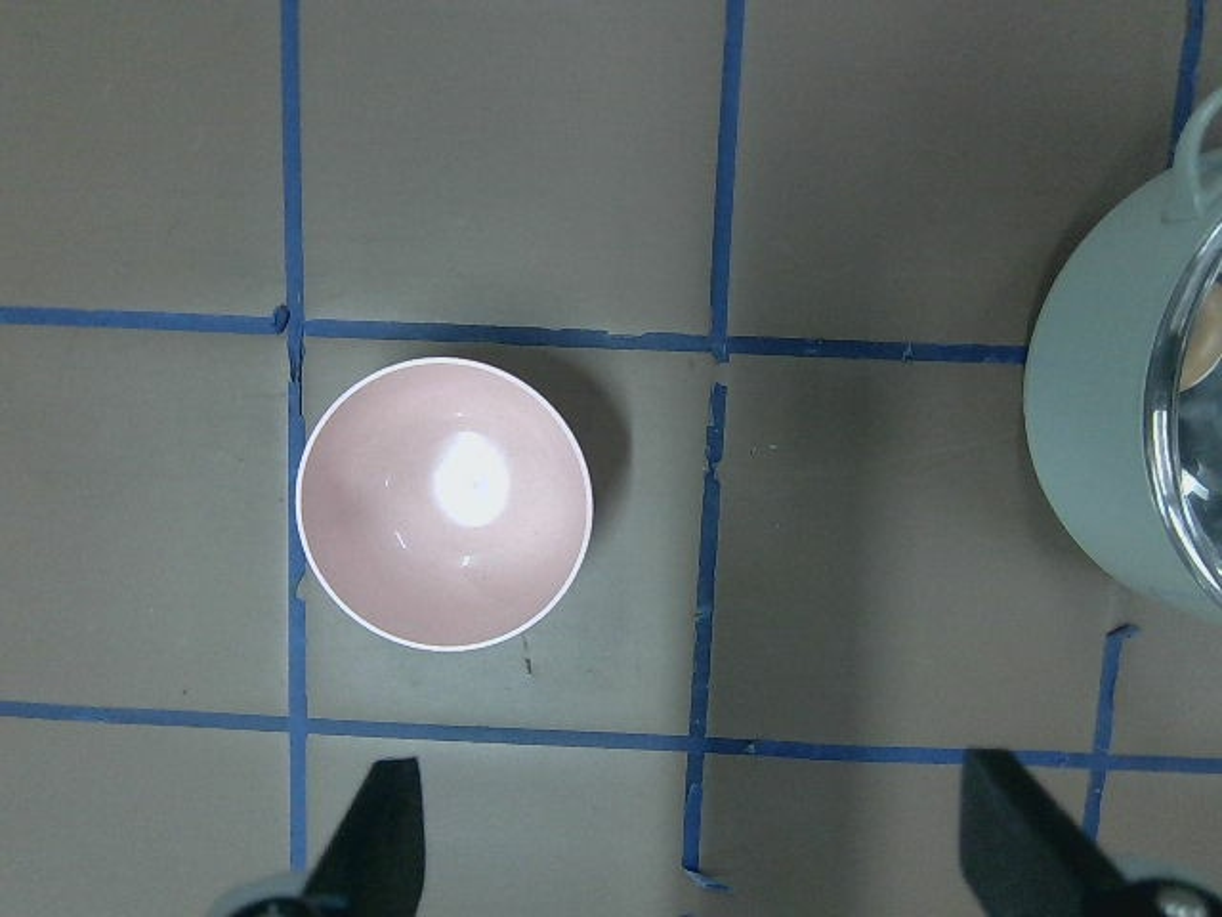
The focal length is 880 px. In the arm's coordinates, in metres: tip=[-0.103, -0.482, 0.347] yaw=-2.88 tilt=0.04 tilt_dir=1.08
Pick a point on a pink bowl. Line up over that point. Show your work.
Pink bowl: at (447, 505)
Where the gripper would land: (653, 480)
Error right in the image ≈ -0.119 m
Error up in the image ≈ -0.014 m
Image right, in the arm's axes = (cos(yaw), sin(yaw)) = (cos(-2.88), sin(-2.88)) = (-0.966, -0.259)
Image up, in the arm's axes = (-sin(yaw), cos(yaw)) = (0.259, -0.966)
Move = error right × image right + error up × image up = -0.119 × (-0.966, -0.259) + (-0.014) × (0.259, -0.966) = (0.111, 0.044) m
New position = tip + move = (-0.103, -0.482) + (0.111, 0.044) = (0.008, -0.438) m
Length of the move = √(0.111² + 0.044²) = 0.119 m
Lined up already (within 0.02 m)? 0.119 ≥ 0.02, so no
